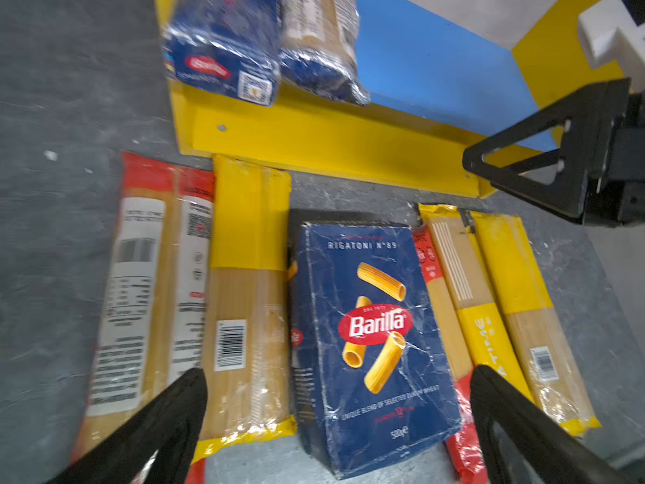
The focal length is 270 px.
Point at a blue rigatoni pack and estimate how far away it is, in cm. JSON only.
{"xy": [373, 380], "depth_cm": 24.5}
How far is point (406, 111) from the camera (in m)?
0.292
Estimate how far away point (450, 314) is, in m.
0.351
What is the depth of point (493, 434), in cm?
8.3
